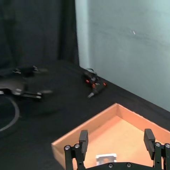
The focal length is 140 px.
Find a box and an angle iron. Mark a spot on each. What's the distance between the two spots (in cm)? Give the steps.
Box: at (113, 138), depth ≈ 33.6 cm
Angle iron: at (106, 158), depth ≈ 25.1 cm
Difference in the image plane ≈ 1.8 cm
Depth difference = 33.6 - 25.1 = 8.5 cm
Straight-line distance = √(difference in the image plane² + depth difference²) = √(1.8² + 8.5²) = 8.7 cm
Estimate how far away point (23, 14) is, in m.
0.702
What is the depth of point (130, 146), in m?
0.317
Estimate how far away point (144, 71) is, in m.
0.790
